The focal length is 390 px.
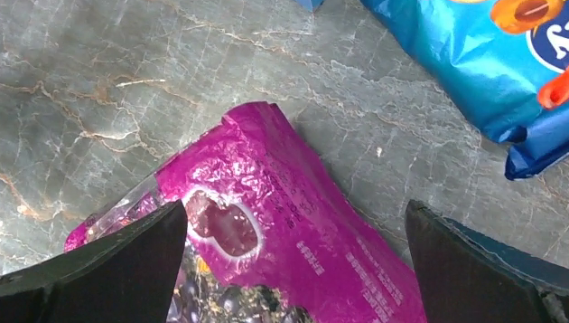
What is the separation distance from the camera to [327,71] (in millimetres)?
232

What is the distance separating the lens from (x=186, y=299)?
0.562ft

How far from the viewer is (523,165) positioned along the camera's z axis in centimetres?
16.7

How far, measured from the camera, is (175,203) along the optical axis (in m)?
0.14

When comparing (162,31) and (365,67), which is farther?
(162,31)

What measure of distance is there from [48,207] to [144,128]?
0.08 m

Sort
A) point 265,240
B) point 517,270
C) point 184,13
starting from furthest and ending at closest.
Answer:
point 184,13
point 265,240
point 517,270

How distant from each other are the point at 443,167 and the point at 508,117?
0.05m

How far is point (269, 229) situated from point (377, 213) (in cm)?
8.4

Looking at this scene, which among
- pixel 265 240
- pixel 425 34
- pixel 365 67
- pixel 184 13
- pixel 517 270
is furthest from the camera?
pixel 184 13

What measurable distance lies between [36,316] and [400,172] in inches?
7.46

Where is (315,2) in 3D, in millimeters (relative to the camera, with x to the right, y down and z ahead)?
(18, -92, 226)

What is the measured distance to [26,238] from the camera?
0.26 metres

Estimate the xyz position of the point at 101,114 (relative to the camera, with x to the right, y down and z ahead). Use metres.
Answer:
(-0.118, -0.030, 0.257)

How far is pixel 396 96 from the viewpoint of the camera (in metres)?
0.22

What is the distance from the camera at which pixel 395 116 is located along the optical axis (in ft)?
0.73

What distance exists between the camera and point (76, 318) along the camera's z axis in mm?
78

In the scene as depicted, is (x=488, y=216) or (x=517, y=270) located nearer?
(x=517, y=270)

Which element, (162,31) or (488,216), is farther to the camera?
(162,31)

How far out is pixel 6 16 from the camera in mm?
274

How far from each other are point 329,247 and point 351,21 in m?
0.14

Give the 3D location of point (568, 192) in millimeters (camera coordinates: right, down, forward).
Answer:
(154, 17, 204)

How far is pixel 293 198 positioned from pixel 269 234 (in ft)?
0.06
